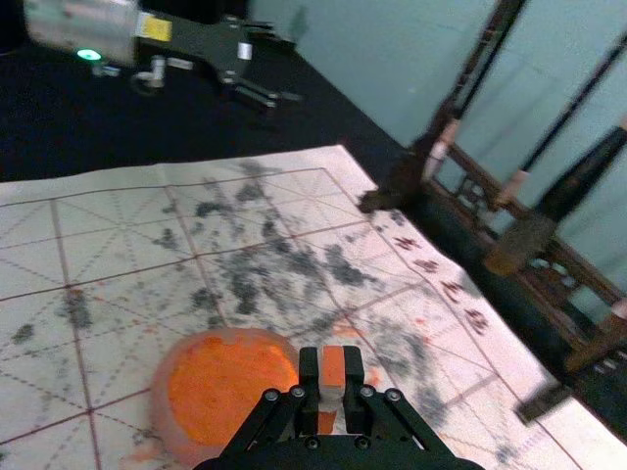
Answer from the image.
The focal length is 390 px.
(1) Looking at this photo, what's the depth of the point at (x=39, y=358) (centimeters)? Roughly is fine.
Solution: 25 cm
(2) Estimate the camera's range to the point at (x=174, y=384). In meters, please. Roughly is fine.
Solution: 0.24 m
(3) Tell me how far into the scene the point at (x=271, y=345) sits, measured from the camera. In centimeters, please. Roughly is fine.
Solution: 27 cm
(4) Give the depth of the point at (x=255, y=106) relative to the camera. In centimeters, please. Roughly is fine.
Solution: 35 cm
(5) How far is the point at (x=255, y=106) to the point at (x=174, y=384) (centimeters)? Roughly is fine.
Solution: 24 cm
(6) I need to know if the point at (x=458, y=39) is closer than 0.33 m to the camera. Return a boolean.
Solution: False
